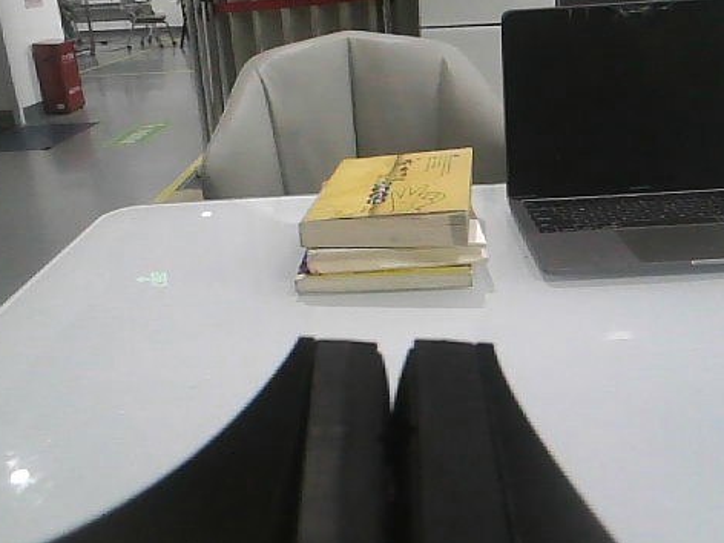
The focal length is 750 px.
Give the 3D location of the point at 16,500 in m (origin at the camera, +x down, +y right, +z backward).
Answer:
(0.126, -0.191, -0.437)

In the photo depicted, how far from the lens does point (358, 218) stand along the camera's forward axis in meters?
0.64

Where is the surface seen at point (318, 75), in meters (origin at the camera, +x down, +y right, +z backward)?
(-0.309, -0.069, -1.176)

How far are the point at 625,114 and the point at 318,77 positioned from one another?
1.750ft

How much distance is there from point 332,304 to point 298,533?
1.836ft

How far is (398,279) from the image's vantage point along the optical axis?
64.3cm

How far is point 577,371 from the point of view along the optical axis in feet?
1.66

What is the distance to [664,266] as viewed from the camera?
0.64 m

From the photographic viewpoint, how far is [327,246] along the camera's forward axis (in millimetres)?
646

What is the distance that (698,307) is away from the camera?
57.9 cm

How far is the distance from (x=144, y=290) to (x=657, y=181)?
55.0cm

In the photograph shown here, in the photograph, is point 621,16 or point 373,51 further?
point 373,51

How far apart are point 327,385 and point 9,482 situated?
41.3cm

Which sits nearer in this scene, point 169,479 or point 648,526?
point 169,479

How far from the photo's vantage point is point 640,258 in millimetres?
653

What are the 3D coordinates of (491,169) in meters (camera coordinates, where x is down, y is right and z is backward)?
(-0.152, 0.194, -1.109)

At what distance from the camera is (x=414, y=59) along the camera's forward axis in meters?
1.19

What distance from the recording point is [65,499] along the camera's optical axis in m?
0.43

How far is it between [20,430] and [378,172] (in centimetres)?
40.6

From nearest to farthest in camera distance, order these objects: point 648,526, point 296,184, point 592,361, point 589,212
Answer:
point 648,526 → point 592,361 → point 589,212 → point 296,184

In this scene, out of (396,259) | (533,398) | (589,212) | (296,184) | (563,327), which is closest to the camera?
(533,398)

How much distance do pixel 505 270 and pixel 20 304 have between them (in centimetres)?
43.0

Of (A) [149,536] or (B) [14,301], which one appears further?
(B) [14,301]
